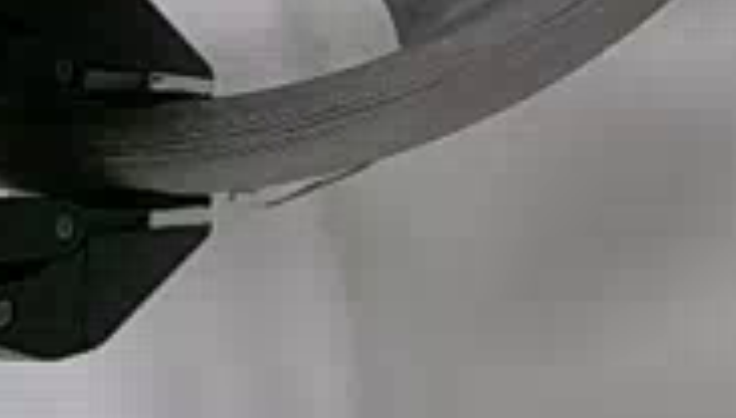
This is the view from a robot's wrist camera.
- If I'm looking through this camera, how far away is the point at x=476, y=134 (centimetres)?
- 35 cm from the camera.
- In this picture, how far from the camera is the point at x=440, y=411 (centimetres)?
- Around 33 cm.
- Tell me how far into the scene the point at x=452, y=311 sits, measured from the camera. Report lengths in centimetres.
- The camera is 34 cm from the point at x=452, y=311.
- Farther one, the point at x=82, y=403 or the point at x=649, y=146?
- The point at x=649, y=146.
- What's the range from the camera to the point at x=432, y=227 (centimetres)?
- It's about 34 cm away.
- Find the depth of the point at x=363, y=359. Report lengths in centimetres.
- 33 cm.
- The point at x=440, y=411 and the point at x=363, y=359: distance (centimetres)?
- 3 cm
